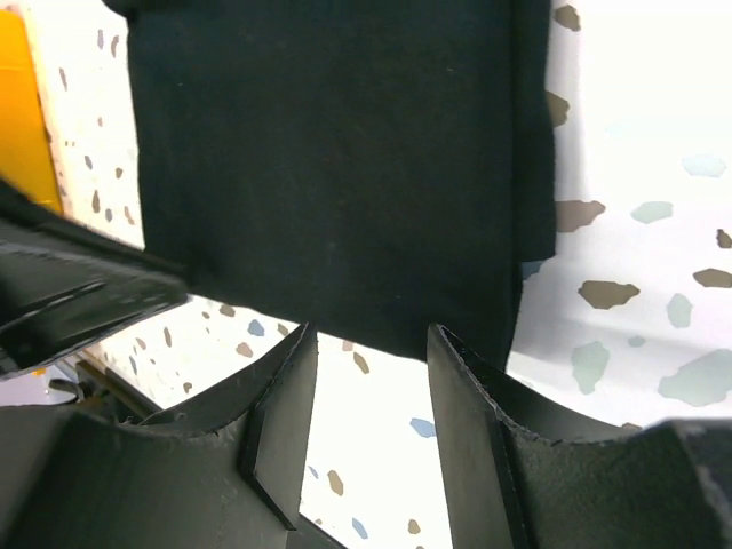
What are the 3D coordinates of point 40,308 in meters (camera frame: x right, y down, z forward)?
(-0.147, 0.012, 0.195)

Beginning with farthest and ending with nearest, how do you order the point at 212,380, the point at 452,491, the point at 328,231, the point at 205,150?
the point at 212,380 → the point at 205,150 → the point at 328,231 → the point at 452,491

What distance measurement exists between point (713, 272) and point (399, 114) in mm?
119

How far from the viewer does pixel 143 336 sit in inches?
16.75

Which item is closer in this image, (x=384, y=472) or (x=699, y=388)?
(x=699, y=388)

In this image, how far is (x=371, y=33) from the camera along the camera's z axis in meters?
0.173

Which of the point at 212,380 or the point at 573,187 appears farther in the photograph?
the point at 212,380

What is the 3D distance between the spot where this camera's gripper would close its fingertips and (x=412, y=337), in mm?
50

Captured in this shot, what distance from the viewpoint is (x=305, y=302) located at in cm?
23.1

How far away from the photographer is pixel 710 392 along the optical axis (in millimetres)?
147

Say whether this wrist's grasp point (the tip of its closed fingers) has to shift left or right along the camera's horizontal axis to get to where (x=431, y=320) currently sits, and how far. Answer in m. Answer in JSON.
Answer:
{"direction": "right", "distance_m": 0.025}

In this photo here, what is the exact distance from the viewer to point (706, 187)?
134 mm

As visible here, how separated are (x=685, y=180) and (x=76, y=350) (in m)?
0.250

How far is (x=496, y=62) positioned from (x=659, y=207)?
0.234 ft

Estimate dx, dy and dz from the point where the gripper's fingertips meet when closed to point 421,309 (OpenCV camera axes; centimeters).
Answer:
(2.1, -0.6, 4.0)

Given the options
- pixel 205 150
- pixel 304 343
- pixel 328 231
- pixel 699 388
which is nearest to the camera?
pixel 304 343

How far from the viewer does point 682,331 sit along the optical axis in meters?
0.147

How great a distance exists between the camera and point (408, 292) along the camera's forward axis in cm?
19.0

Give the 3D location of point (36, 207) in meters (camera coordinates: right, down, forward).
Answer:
(-0.153, -0.033, 0.200)

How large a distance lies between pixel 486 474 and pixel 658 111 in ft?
0.414

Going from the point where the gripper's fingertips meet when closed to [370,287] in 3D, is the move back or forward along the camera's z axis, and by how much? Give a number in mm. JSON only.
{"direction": "forward", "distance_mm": 52}

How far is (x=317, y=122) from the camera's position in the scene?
0.655 ft

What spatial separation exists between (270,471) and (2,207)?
0.186 meters

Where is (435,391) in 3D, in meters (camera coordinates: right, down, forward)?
(0.017, 0.032, 0.129)

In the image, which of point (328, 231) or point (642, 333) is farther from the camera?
point (328, 231)

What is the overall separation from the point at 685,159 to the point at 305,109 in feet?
0.485

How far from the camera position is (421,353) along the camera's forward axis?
0.195 m
